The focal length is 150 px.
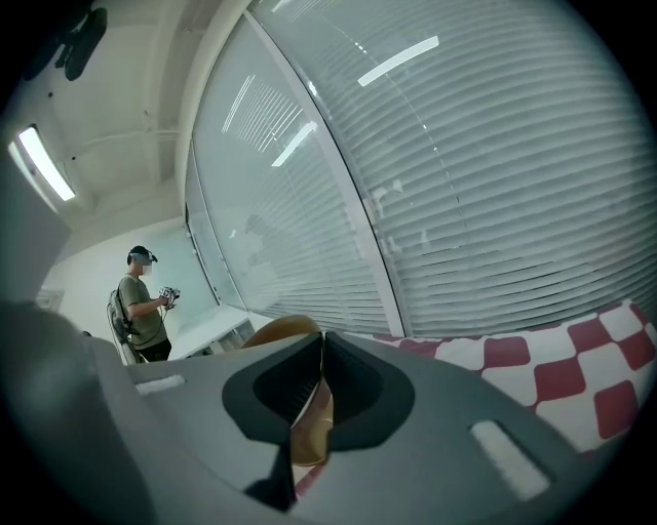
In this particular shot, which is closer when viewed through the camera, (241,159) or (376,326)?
(376,326)

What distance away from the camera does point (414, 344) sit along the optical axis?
26.3 centimetres

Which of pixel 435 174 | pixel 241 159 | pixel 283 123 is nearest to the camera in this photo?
pixel 435 174

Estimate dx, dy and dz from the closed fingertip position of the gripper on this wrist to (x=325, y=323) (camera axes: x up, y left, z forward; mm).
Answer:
(-168, -3, 391)

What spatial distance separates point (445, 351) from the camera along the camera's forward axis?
0.693 feet

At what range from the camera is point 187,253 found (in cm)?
215.6

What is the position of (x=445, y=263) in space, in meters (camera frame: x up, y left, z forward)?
(-0.009, -0.207, 0.234)

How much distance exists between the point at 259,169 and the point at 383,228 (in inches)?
17.09

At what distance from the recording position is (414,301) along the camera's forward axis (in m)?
0.291

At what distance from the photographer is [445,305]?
252mm

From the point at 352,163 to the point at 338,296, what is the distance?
1.076 feet

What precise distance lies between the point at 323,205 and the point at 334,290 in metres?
0.226

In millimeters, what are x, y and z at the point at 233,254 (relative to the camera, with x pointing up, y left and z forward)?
(19, 545, 824)

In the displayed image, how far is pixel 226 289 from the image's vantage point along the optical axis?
48.82 inches

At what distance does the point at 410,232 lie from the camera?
257 mm

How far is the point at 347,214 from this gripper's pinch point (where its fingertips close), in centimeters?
26.1

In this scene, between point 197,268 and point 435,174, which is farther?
point 197,268

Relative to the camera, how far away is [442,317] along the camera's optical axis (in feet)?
0.855

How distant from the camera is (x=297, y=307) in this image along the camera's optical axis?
1.889 feet

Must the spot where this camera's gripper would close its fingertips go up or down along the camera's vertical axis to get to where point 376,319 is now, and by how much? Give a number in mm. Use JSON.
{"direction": "down", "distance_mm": 102}

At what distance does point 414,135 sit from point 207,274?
3.113 m

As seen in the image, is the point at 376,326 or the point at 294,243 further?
the point at 294,243

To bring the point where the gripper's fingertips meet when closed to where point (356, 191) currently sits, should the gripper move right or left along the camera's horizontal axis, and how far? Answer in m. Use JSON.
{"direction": "right", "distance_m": 0.064}

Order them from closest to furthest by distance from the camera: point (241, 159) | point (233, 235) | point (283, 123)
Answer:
1. point (283, 123)
2. point (241, 159)
3. point (233, 235)

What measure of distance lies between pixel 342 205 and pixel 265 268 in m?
0.449

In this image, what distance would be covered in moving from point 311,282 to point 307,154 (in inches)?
13.77

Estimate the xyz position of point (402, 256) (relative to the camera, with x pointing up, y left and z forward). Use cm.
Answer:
(0.2, -14.5, 28.0)
